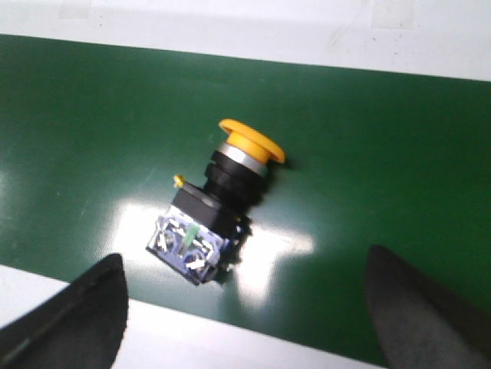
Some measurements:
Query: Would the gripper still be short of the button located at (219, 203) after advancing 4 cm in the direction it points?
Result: yes
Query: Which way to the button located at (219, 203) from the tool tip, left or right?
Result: left
